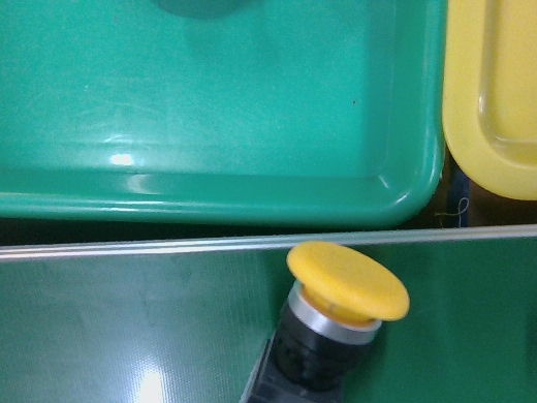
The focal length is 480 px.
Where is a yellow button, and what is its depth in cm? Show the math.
Location: (347, 284)
Opposite edges: (288, 253), (402, 316)
Apparent size = √((402 − 288)² + (316 − 253)²) = 130 px
Real size ≈ 4.0 cm
Distance = focal length × real size / apparent size = 480 × 4.0 / 130 = 14.8 cm
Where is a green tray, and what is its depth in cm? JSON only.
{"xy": [271, 113], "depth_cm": 22.5}
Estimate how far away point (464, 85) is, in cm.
19.2
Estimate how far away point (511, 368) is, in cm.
17.2
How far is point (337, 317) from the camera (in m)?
0.141
